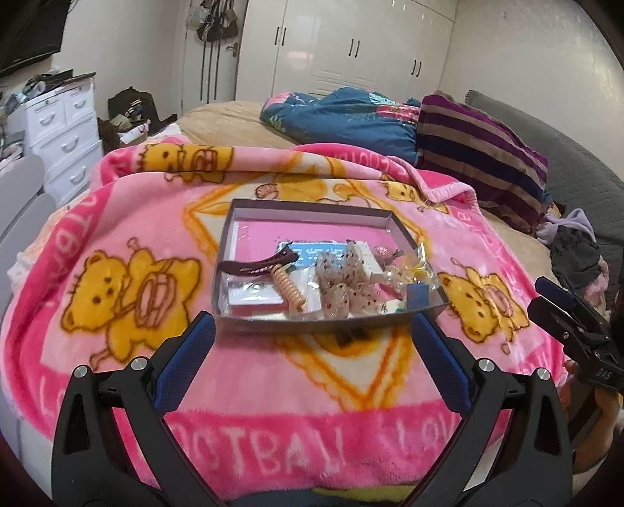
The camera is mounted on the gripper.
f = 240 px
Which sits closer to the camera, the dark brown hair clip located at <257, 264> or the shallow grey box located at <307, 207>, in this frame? The dark brown hair clip
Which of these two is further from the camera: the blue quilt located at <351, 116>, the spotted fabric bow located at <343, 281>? The blue quilt
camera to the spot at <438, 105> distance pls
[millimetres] Approx. 602 millimetres
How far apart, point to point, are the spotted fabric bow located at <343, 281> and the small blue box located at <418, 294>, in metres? Approx. 0.104 metres
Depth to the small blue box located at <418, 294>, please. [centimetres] Approx. 29.5 centimetres
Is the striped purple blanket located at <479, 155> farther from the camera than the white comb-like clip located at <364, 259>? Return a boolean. True
